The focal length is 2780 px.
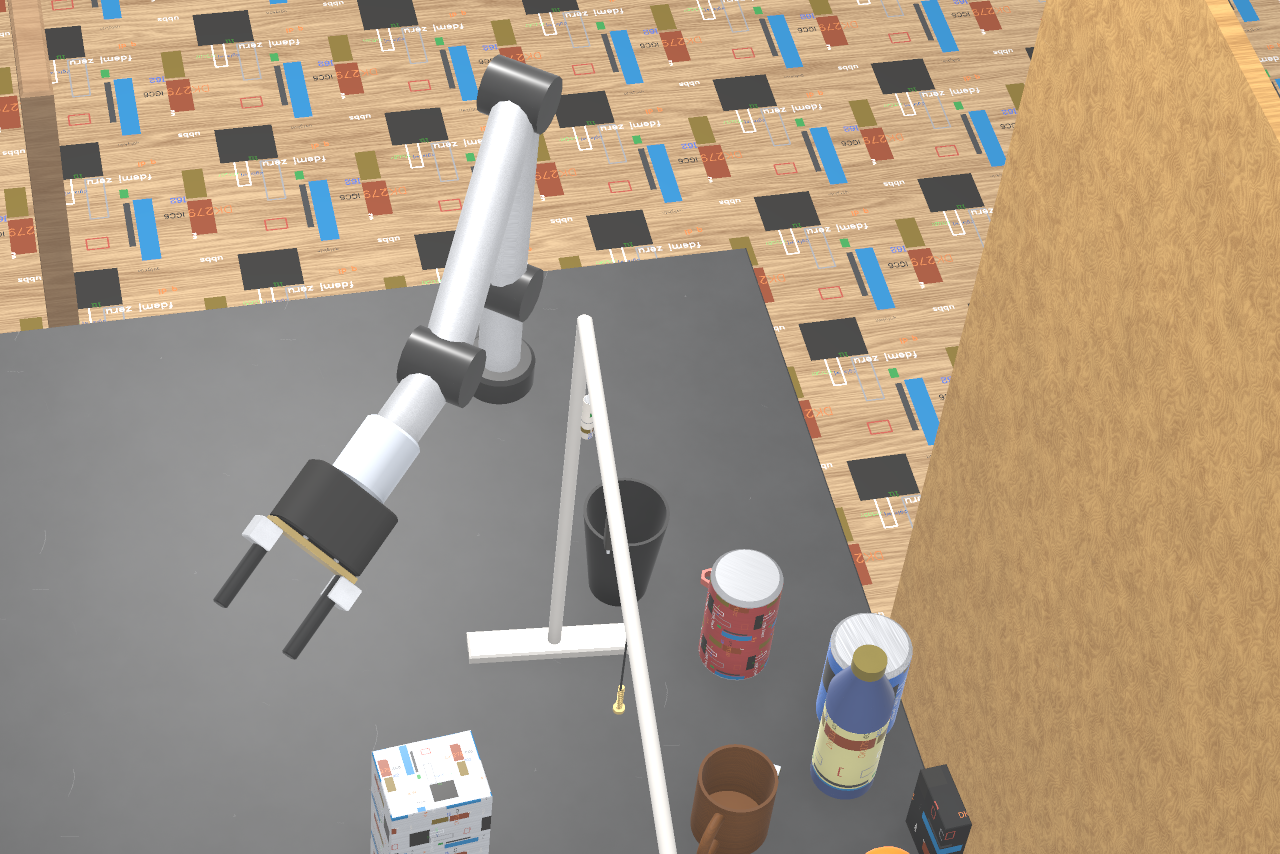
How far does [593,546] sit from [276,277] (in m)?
1.686

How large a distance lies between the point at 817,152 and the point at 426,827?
2287mm

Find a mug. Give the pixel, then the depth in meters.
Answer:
[733,800], 2.487 meters

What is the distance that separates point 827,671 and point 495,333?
1.589 ft

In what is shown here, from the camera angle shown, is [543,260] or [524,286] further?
[543,260]

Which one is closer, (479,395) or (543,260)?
(479,395)

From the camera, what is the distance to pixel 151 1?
14.739ft

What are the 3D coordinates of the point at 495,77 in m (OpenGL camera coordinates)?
(-0.129, 0.311, -2.478)

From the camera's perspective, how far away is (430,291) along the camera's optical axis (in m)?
2.856

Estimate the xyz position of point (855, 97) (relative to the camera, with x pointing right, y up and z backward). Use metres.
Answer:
(0.347, 0.531, -4.480)

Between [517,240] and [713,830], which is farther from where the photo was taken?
[517,240]

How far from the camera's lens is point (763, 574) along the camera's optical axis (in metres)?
2.504

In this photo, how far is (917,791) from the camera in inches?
96.23

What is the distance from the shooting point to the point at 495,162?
2457 mm

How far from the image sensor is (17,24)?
3189 mm

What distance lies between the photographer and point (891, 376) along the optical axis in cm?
410.2

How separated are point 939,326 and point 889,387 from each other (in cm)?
15.1

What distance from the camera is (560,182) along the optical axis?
4.304m

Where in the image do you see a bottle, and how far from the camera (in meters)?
[853,726], 2.413 meters
